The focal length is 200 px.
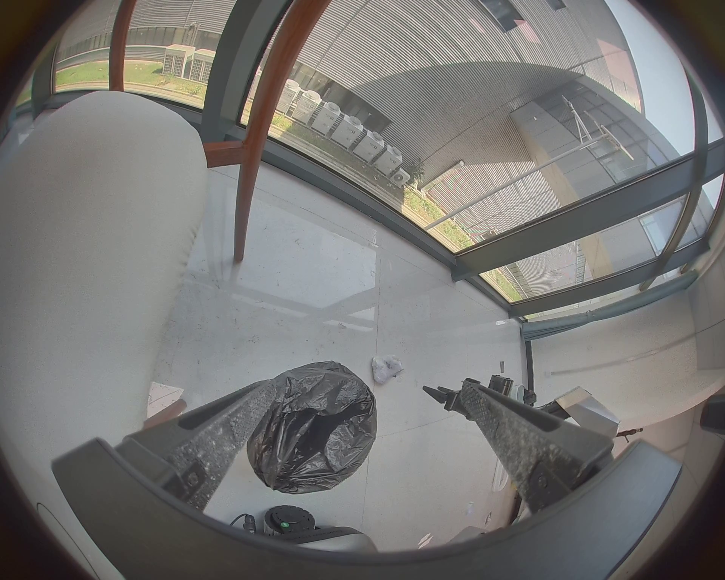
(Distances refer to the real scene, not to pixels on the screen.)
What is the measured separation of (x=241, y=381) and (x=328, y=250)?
0.506 m

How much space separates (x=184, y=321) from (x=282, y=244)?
14.35 inches

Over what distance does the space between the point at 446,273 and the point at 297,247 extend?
1001mm

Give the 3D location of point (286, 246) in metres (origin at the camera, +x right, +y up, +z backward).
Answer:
(-0.247, 0.141, -0.606)

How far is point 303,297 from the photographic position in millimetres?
603

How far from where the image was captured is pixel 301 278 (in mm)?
614

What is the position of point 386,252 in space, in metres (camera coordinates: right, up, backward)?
(0.113, 0.176, -0.912)

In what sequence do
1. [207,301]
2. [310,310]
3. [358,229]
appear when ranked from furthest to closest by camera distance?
[358,229]
[310,310]
[207,301]

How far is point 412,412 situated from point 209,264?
0.938 metres

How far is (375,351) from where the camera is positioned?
72.7 centimetres

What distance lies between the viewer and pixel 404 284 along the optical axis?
93.3cm

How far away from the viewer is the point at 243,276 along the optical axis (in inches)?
19.77

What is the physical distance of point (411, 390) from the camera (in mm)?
799

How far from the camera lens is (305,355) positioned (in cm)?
56.1

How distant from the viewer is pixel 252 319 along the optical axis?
0.492m

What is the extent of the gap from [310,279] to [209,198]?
16.47 inches

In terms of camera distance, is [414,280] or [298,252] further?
[414,280]

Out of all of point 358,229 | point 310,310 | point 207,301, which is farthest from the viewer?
point 358,229

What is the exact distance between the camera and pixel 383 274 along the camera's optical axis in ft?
2.825

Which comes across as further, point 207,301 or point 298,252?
point 298,252

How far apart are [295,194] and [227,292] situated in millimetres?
435

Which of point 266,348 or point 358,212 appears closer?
point 266,348

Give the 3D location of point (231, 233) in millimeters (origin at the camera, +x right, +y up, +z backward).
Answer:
(-386, 166, -502)
